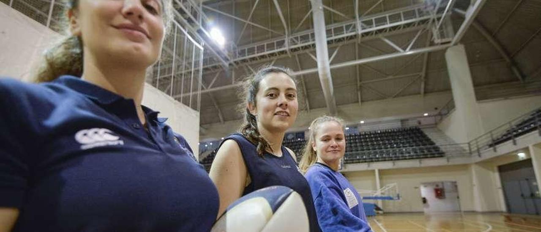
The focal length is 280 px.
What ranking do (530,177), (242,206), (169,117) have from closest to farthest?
(242,206), (169,117), (530,177)

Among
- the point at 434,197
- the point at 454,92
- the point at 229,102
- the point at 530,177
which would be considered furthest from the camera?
the point at 229,102

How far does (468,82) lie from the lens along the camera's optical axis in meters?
11.0

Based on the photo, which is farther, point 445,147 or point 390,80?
point 390,80

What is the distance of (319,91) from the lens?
16.0 m

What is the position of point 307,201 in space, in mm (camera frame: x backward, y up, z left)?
(-1220, -375, -165)

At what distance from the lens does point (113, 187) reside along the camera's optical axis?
0.50 m

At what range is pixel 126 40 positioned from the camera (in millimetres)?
660

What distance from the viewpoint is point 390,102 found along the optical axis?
16188mm

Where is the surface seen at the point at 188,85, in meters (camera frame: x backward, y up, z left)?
(-12.48, 1.38, 3.68)

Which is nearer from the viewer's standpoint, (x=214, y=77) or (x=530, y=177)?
(x=530, y=177)

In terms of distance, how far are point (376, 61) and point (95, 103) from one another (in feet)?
49.5

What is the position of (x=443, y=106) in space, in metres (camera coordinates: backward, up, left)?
(-15.17, 0.50, -9.48)

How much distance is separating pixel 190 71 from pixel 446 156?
11.7 meters

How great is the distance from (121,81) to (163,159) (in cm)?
23

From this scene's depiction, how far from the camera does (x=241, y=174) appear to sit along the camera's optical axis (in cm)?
110

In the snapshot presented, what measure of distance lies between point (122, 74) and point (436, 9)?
12.5m

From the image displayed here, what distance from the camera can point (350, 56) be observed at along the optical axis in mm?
13883

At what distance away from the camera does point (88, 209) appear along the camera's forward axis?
1.54ft

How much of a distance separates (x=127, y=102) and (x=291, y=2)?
13038mm

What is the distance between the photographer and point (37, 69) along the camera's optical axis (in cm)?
75

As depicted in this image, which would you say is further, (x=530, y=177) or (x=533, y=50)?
(x=533, y=50)

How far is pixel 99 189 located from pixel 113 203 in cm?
4
